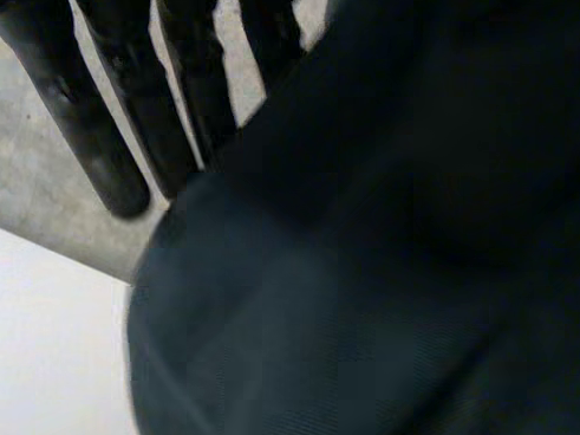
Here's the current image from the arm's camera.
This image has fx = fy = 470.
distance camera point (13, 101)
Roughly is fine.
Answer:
around 443 millimetres
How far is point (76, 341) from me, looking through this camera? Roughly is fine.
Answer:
around 446 millimetres
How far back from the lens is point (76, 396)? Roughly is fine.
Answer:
around 441 millimetres
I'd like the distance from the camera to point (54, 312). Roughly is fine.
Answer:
around 446 millimetres
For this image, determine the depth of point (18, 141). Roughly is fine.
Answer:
around 452 millimetres
